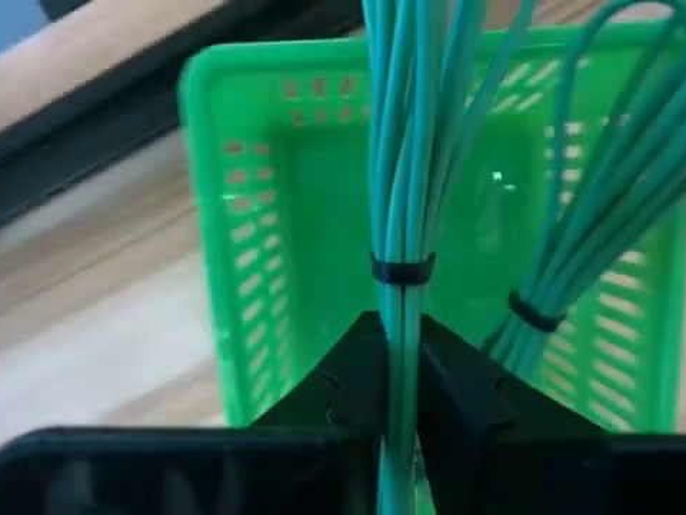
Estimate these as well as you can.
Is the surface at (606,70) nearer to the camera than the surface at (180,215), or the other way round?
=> The surface at (606,70).
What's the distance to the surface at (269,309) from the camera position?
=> Around 0.144 m.
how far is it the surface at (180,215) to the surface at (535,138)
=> Around 0.127 m.
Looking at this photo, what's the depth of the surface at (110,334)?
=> Around 0.169 m.
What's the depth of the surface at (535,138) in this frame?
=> Around 0.160 m.
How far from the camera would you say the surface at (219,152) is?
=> Around 0.111 m.
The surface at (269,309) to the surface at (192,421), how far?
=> Around 0.066 m.
